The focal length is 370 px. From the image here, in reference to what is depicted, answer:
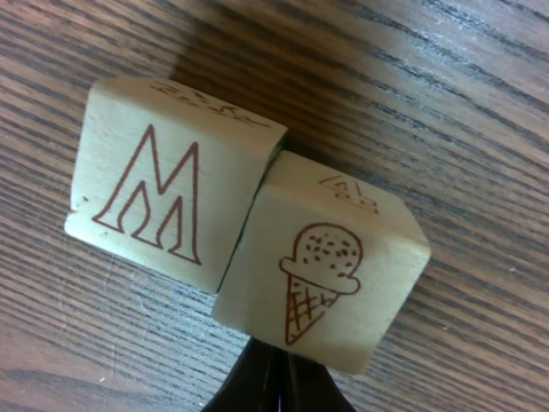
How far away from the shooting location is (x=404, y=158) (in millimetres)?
84

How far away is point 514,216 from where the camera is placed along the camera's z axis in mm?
85

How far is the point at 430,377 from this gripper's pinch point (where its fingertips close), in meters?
0.046

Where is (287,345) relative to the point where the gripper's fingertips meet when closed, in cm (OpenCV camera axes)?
(0.2, -0.9, -2.7)

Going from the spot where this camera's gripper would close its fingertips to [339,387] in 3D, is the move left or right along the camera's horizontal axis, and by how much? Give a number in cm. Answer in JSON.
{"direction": "right", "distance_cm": 1.8}

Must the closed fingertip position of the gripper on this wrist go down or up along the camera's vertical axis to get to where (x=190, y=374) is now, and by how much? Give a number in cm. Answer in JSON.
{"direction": "down", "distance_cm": 1.7}

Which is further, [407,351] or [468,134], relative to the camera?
[407,351]

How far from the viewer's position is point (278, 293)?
0.064 metres

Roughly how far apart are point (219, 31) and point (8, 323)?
11.0cm

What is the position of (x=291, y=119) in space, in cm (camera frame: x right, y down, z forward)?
(0.4, -2.0, 8.4)

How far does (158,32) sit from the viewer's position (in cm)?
8.2

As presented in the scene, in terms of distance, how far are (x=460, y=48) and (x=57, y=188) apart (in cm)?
10.2

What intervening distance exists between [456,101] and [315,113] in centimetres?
3.0

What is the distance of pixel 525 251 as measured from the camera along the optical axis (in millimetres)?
87

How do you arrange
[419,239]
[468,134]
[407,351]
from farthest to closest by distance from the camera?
1. [407,351]
2. [468,134]
3. [419,239]

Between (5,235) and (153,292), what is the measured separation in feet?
0.149

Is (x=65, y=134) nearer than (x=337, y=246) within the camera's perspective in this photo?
No

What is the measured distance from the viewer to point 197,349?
110 millimetres

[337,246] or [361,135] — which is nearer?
[337,246]

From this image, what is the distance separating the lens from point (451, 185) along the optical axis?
85mm

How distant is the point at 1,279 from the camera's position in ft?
0.364

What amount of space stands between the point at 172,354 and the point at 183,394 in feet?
0.052

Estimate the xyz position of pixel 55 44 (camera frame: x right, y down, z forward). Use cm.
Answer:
(-5.1, -3.8, 8.6)

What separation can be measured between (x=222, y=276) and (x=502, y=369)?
0.279 feet

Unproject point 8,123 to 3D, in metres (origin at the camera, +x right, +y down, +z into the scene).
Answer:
(-0.067, -0.021, 0.094)

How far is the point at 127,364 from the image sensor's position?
116mm

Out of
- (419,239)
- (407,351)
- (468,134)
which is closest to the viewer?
(419,239)
